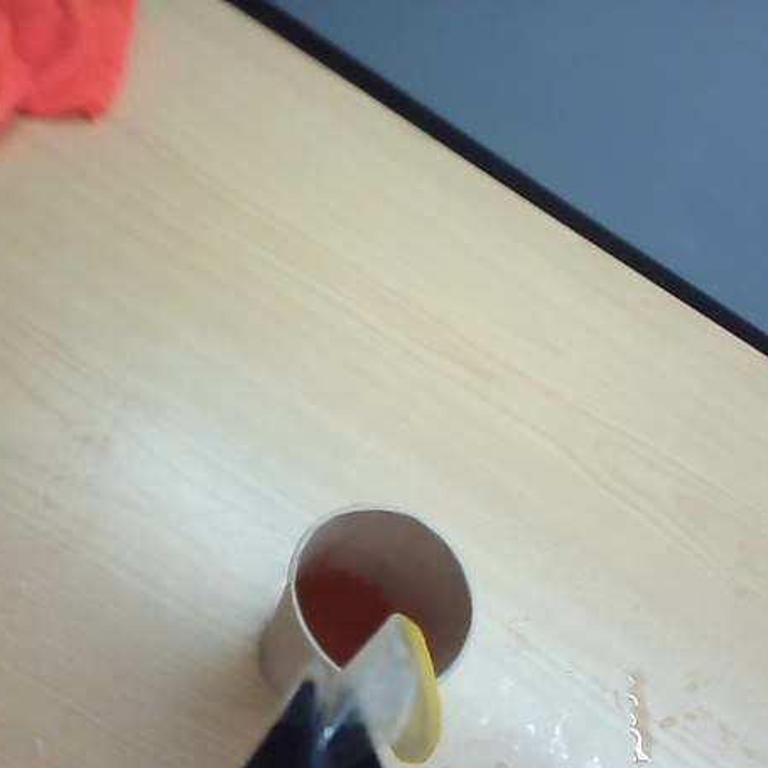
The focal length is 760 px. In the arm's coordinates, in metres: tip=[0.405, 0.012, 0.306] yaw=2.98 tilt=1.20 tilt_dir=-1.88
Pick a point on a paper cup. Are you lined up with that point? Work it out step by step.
Paper cup: at (367, 564)
Going straight down, the gripper lands: below the image
Offset right in the image ≈ 0.074 m
Offset up in the image ≈ 0.131 m
Image right, in the arm's axes = (cos(yaw), sin(yaw)) = (cos(2.98), sin(2.98)) = (-0.987, 0.161)
Image up, in the arm's axes = (-sin(yaw), cos(yaw)) = (-0.161, -0.987)
Move = offset right × image right + offset up × image up = 0.074 × (-0.987, 0.161) + 0.131 × (-0.161, -0.987) = (-0.094, -0.117) m
Target = tip + move = (0.405, 0.012) + (-0.094, -0.117) = (0.311, -0.105) m
Distance to move = √((-0.094)² + (-0.117)²) = 0.150 m
Lined up (within 0.02 m)? 0.150 ≥ 0.02, so no
